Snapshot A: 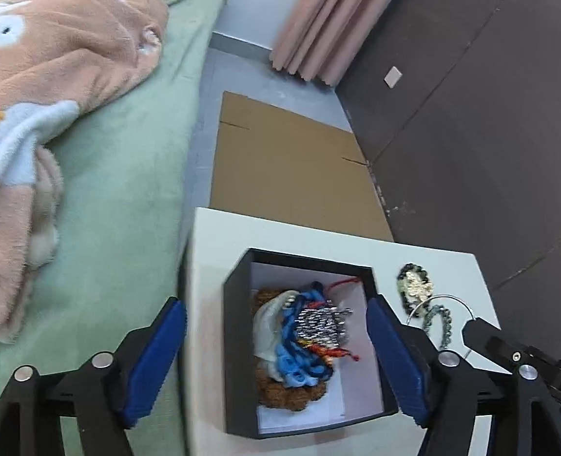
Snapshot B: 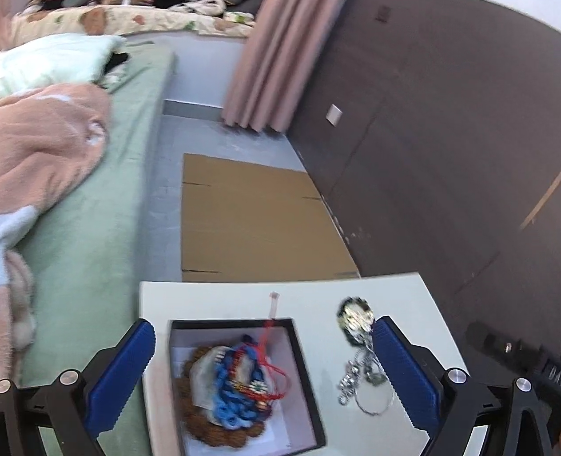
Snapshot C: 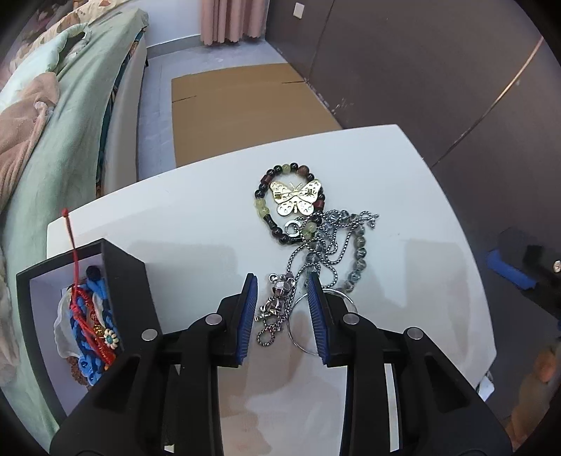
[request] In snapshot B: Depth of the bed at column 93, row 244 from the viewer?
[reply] I'd estimate 26.8 centimeters.
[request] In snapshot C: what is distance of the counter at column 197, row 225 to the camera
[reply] About 15.9 centimeters.
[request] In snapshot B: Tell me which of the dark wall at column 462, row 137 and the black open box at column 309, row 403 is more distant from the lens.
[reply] My answer is the dark wall.
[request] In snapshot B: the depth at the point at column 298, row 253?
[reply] About 105.9 centimeters.
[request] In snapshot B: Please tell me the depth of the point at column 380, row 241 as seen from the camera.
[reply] Approximately 101.9 centimeters.
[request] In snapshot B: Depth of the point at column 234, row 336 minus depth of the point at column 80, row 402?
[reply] 17.4 centimeters more distance.
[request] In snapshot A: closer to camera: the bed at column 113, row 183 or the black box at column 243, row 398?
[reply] The black box, I think.
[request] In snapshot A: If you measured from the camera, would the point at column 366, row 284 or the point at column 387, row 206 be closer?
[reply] The point at column 366, row 284 sits closer.
